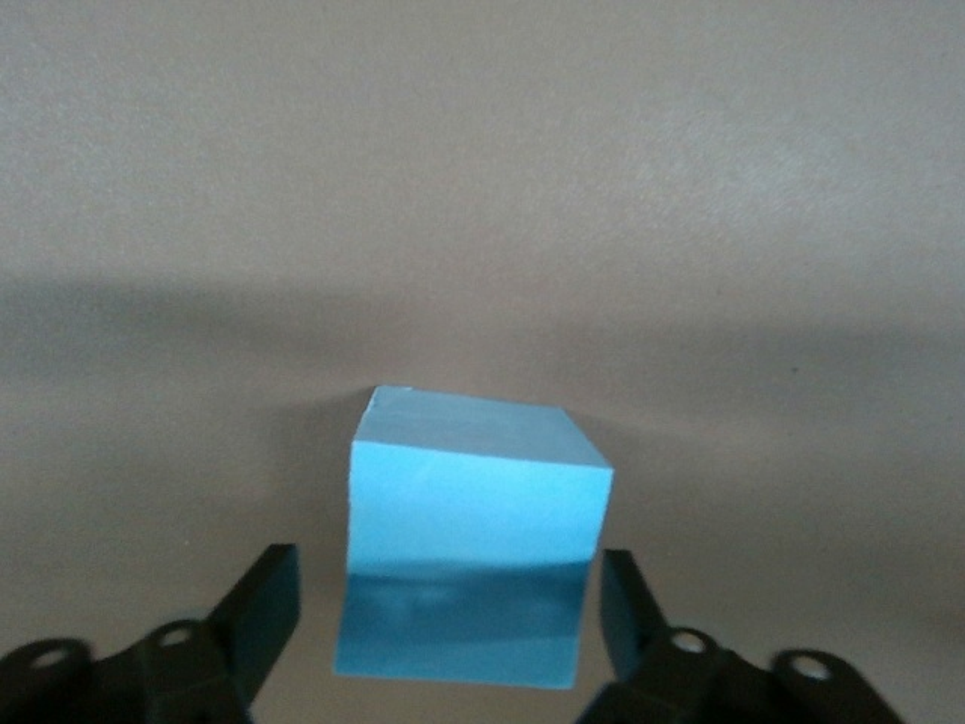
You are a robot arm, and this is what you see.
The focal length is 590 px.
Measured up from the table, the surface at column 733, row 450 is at 0.0 cm.
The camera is 17.8 cm above the table.
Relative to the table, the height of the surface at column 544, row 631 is 5.1 cm.
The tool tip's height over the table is 2.7 cm.
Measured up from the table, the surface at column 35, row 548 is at 0.0 cm.
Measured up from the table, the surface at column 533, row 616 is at 5.1 cm.
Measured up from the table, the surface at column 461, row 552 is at 5.0 cm.
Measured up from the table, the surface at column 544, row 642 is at 5.1 cm.
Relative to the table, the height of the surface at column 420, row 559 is 5.0 cm.
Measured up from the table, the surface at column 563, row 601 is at 5.0 cm.
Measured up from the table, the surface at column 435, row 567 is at 5.0 cm.
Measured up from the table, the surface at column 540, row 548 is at 5.0 cm.
